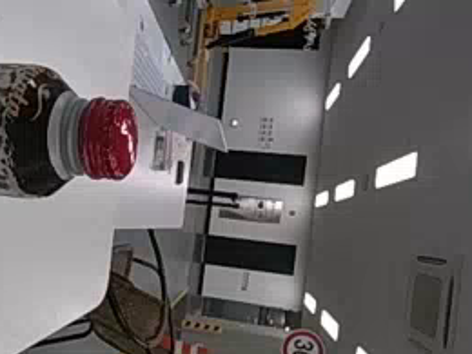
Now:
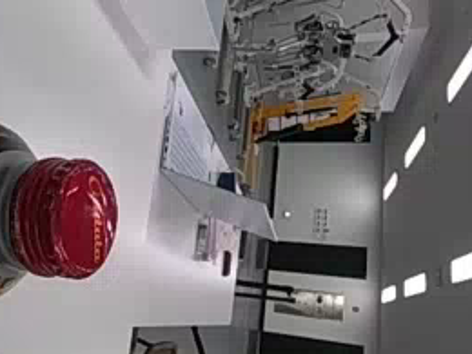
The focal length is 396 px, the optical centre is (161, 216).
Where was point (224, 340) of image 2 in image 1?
[173, 244]
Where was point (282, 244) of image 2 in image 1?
[230, 153]
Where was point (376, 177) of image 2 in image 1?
[321, 86]
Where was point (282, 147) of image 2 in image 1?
[232, 53]
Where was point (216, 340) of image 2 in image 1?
[168, 243]
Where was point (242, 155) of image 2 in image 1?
[193, 61]
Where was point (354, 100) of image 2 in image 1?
[307, 5]
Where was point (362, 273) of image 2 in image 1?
[300, 180]
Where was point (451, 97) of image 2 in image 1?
[398, 5]
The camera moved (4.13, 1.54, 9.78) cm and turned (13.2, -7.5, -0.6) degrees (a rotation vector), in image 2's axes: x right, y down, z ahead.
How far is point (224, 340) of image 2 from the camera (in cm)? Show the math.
Match in image 1: (173, 244)
Lens distortion: small
With the camera's turn undone = (173, 244) rotated by (-13.2, 7.5, 0.6) degrees = (227, 340)
Parallax in x = 227 - 224 = 3 px, too small to triangulate
Depth ≈ 542.2 cm
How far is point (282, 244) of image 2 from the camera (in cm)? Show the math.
Match in image 1: (230, 153)
Lens distortion: small
With the camera's turn undone = (230, 153) rotated by (-13.2, 7.5, 0.6) degrees = (284, 245)
Parallax in x = 284 - 282 = 2 px, too small to triangulate
Depth ≈ 812.4 cm
